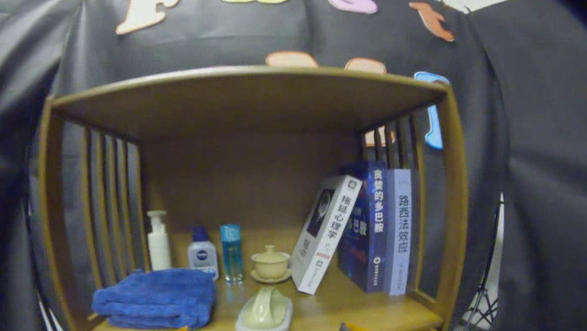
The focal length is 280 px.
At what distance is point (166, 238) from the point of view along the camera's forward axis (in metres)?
0.529

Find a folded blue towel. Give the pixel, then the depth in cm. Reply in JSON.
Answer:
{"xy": [155, 299], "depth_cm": 30.5}

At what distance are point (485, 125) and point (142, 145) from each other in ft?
3.581

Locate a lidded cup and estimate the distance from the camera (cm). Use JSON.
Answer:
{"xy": [271, 263], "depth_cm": 50.2}

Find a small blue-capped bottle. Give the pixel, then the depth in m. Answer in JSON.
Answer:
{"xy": [202, 253], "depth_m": 0.524}

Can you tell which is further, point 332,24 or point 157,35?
point 332,24

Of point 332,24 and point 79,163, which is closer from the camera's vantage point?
point 79,163

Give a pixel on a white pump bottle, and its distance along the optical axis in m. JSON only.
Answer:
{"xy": [158, 241], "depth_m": 0.515}

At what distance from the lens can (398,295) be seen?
16.45 inches

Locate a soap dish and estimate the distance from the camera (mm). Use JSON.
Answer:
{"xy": [264, 315], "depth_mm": 302}

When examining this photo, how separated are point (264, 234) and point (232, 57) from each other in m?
0.557

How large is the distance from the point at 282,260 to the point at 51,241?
1.356 feet

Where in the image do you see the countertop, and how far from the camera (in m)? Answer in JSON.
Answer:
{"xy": [329, 317], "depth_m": 0.356}

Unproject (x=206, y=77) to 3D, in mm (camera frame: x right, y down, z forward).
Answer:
(-97, -124, 301)

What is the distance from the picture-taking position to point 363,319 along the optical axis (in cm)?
34.1

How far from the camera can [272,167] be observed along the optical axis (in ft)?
2.132

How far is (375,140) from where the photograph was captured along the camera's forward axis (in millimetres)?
596

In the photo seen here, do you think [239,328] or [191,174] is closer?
[239,328]

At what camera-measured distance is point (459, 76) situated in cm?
83.8

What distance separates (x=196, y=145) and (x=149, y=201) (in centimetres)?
19.2

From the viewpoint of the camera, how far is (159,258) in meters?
0.508

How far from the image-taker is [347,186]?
0.485m

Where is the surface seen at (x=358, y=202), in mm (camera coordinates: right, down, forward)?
(124, 75, 508)
